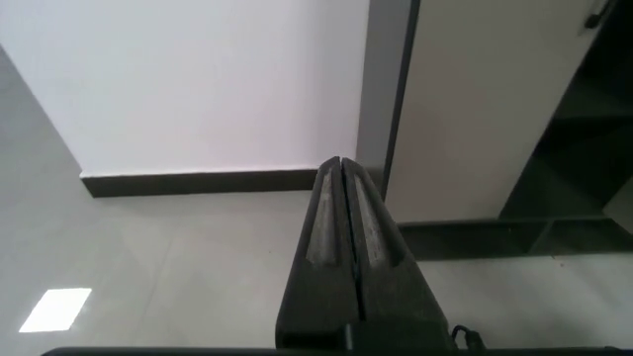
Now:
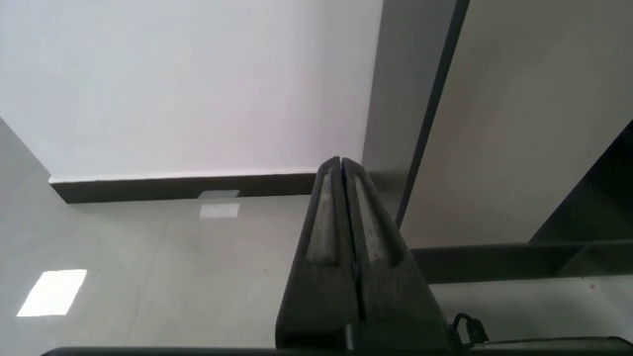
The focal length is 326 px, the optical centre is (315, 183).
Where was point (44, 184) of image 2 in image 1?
[75, 178]
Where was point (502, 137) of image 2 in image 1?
[460, 115]
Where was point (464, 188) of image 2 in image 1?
[435, 160]
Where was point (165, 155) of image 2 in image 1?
[184, 152]
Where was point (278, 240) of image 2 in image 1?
[282, 227]
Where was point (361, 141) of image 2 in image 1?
[355, 138]
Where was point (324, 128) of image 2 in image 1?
[323, 127]
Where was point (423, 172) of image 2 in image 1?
[401, 145]
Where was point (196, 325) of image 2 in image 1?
[211, 295]
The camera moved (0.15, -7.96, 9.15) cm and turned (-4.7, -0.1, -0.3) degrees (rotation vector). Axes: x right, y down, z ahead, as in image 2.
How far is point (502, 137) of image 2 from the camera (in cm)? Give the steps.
Same point in image 1: (460, 115)
Lens distortion: small
Corrected for the turn = (460, 115) rotated by (4.7, 0.1, 0.3) degrees = (464, 87)
Disparity in y = 87 - 137 = -50 px
Pixels from centre = 87 - 183 = -96 px
Depth = (focal length · move down - pixels from centre · move ahead) / disparity = (326 · (-7.96) - (-96) · 9.15) / (-50) = (-2594.96 - (-878.4)) / (-50) = -1716.56 / (-50) = 34.3 cm
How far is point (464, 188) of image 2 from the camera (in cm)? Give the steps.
Same point in image 1: (435, 160)
Lens distortion: small
Corrected for the turn = (435, 160) rotated by (4.7, 0.1, 0.3) degrees = (437, 134)
Disparity in y = 134 - 188 = -54 px
Pixels from centre = 134 - 183 = -49 px
Depth = (focal length · move down - pixels from centre · move ahead) / disparity = (326 · (-7.96) - (-49) · 9.15) / (-54) = (-2594.96 - (-448.35)) / (-54) = -2146.61 / (-54) = 39.8 cm
